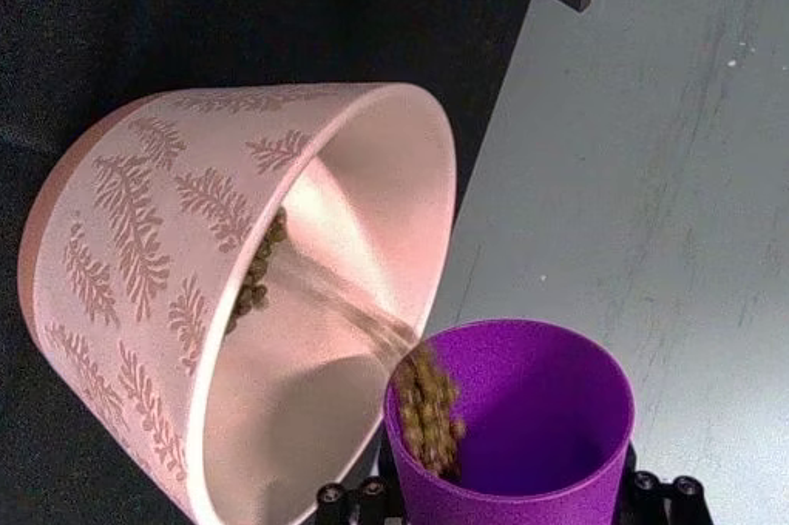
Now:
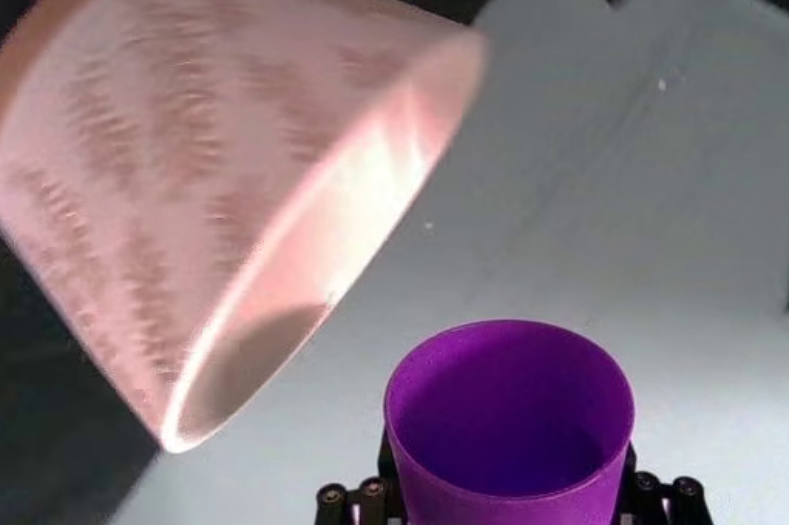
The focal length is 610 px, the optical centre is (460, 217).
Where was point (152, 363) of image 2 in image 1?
[169, 467]
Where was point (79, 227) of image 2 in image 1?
[92, 365]
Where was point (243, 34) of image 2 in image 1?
[177, 161]
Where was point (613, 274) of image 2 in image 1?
[750, 270]
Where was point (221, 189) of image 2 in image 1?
[173, 296]
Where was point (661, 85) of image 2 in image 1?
[731, 64]
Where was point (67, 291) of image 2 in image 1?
[107, 420]
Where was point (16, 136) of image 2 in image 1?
[42, 303]
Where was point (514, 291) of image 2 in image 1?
[651, 318]
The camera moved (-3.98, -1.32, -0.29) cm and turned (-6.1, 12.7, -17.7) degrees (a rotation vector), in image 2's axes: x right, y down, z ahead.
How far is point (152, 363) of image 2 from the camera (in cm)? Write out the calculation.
Match in image 1: (169, 467)
Lens distortion: small
Without the rotation = (169, 467) rotated by (6.1, -12.7, 17.7) degrees = (-69, 294)
Shift in x = -69 - 152 = -221 px
Pixels from centre = -69 - 460 = -529 px
Depth = (focal length * move right - pixels from centre * move ahead) / shift = (610 * (-3.98) - (-529) * (-0.29)) / (-221) = (-2427.8 - 153.41) / (-221) = -2581.21 / (-221) = 11.7 cm
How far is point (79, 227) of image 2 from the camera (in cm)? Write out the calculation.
Match in image 1: (92, 365)
Lens distortion: small
Without the rotation = (92, 365) rotated by (6.1, -12.7, 17.7) degrees = (-142, 158)
Shift in x = -142 - 79 = -221 px
Pixels from centre = -142 - 460 = -602 px
Depth = (focal length * move right - pixels from centre * move ahead) / shift = (610 * (-3.98) - (-602) * (-0.29)) / (-221) = (-2427.8 - 174.58) / (-221) = -2602.38 / (-221) = 11.8 cm
